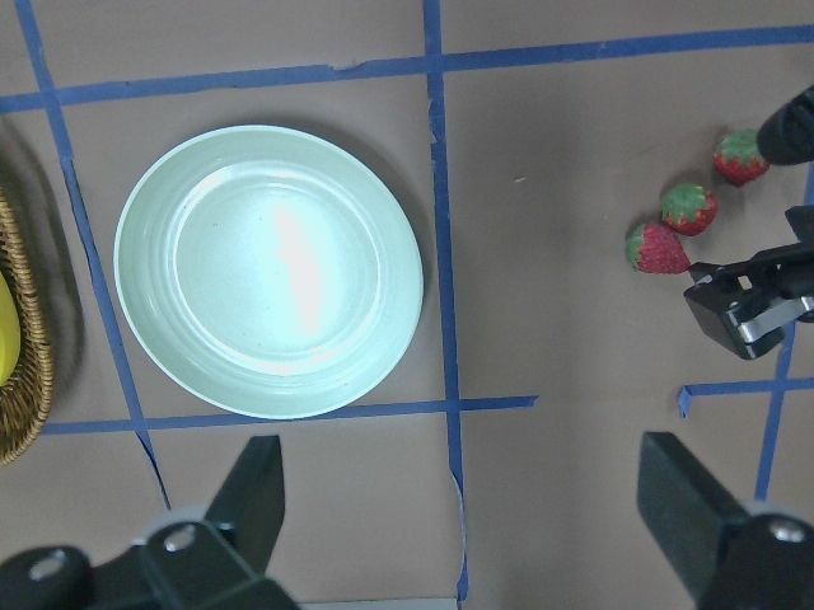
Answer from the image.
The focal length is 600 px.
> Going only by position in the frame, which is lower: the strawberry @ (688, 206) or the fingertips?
the fingertips
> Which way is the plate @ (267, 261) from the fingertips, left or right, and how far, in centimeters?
12cm to the left
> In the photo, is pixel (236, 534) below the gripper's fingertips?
yes
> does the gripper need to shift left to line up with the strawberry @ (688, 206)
no
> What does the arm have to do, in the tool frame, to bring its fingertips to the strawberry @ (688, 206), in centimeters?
15cm to the right, 5cm up, 22cm forward
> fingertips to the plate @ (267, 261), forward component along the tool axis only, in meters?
0.24m
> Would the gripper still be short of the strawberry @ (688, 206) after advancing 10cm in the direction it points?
yes
